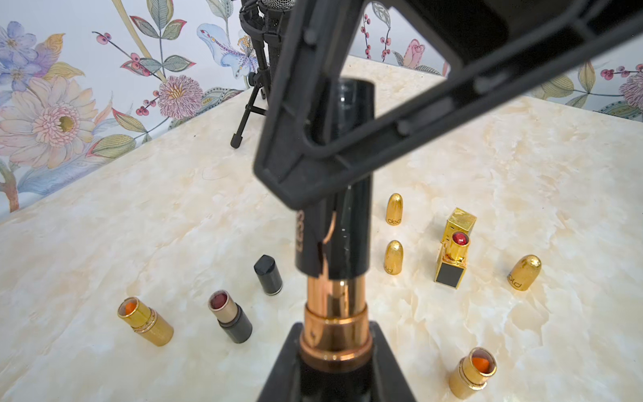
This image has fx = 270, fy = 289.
How much greater is the camera distance to the table at (541, 159) than to pixel (587, 376) (centimeters)? Leave out the unit.
=> 16.3
Pick the farther one: pixel (539, 248) or pixel (92, 113).
=> pixel (92, 113)
i need the depth for pixel (389, 291)
In centimeters, please. Leave out the unit.
=> 27.9
Guess how far pixel (401, 338) is from the lens. In centimeters, please. Leave out the unit.
=> 25.0
Is pixel (621, 60) farther from the camera than pixel (201, 379), or is it the other way around?
=> pixel (621, 60)
